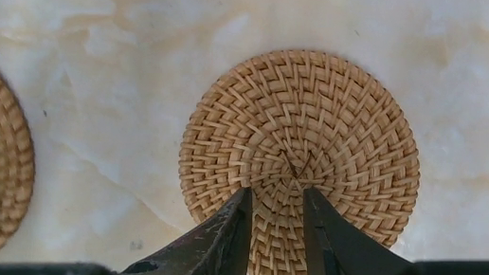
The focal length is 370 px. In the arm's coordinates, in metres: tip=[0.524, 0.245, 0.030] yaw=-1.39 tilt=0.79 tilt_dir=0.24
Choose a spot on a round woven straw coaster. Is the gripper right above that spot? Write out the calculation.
Round woven straw coaster: at (294, 121)
Spot straight below the gripper: (278, 192)
Offset right in the picture ≈ 0.006 m
Offset up in the picture ≈ 0.029 m
Picture right, in the arm's axes = (cos(yaw), sin(yaw)) = (cos(-1.39), sin(-1.39)) = (0.180, -0.984)
Picture up, in the arm's axes = (-sin(yaw), cos(yaw)) = (0.984, 0.180)
Move = offset right × picture right + offset up × picture up = 0.006 × (0.180, -0.984) + 0.029 × (0.984, 0.180) = (0.030, -0.001) m
Target = tip + move = (0.524, 0.245) + (0.030, -0.001) = (0.554, 0.244) m
Distance to move = √(0.030² + (-0.001)²) = 0.030 m
Lined up (within 0.02 m)? 0.030 ≥ 0.02, so no
